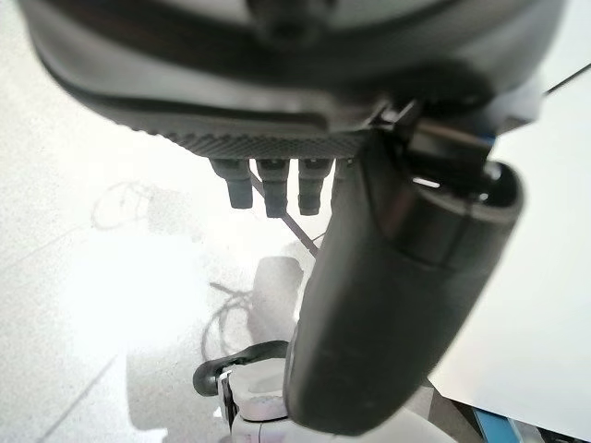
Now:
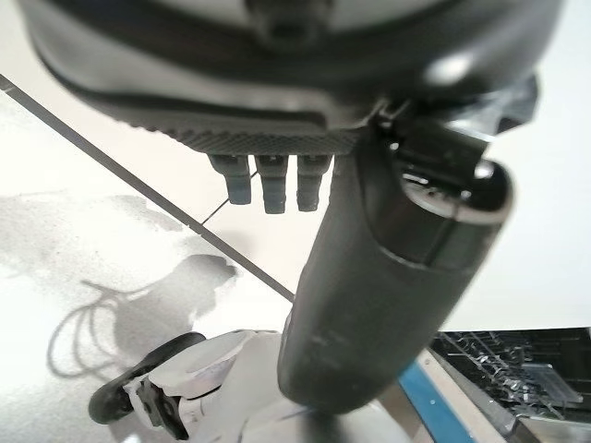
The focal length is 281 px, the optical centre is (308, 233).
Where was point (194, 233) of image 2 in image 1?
[302, 247]
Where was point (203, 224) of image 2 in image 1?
[312, 241]
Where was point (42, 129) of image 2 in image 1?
hidden
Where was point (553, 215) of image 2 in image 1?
out of view
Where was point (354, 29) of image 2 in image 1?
on the gripper
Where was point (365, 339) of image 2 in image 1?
on the gripper
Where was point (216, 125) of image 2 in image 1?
on the gripper
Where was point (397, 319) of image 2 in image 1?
on the gripper
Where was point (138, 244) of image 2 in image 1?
[257, 247]
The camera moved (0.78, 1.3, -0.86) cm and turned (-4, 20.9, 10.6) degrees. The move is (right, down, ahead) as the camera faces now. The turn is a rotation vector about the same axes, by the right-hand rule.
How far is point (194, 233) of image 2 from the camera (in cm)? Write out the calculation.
Match in image 1: (302, 247)
Lens distortion: small
Corrected for the turn = (302, 247) rotated by (4, -20.9, -10.6) degrees = (196, 239)
Parallax in y = 239 − 233 = 6 px, too small to triangulate
Estimated depth ≈ 67.0 cm
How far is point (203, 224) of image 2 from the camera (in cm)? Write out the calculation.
Match in image 1: (312, 241)
Lens distortion: small
Corrected for the turn = (312, 241) rotated by (4, -20.9, -10.6) degrees = (205, 230)
Parallax in y = 230 − 224 = 6 px, too small to triangulate
Estimated depth ≈ 60.7 cm
